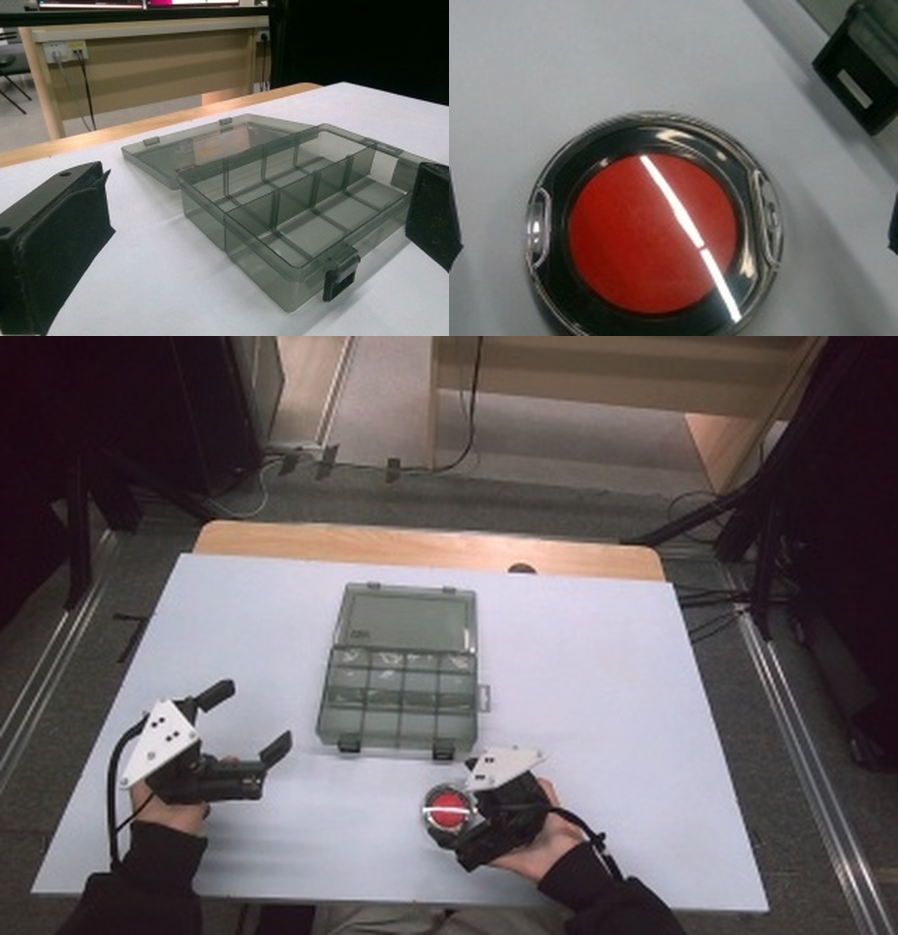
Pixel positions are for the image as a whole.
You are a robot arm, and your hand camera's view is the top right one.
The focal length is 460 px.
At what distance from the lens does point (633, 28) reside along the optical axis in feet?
0.479

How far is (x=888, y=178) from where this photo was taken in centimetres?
12.6

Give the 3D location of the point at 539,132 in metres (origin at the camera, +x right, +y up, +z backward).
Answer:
(-0.039, 0.010, -0.129)

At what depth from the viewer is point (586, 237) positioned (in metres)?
0.110

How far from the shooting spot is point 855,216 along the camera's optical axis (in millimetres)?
121

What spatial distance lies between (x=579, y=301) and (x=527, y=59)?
0.257 feet

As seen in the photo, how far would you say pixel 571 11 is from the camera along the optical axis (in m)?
0.149

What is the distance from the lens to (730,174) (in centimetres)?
11.7

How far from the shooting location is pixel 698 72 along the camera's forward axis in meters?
0.139

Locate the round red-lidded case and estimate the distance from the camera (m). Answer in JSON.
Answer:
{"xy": [654, 235], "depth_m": 0.110}

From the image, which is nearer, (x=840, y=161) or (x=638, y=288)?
(x=638, y=288)

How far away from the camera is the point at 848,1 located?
0.130 m

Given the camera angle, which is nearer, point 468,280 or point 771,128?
point 468,280

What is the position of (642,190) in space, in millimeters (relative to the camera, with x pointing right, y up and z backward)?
(-8, -6, -115)

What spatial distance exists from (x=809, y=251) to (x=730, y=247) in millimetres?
22

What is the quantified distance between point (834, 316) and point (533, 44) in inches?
4.56
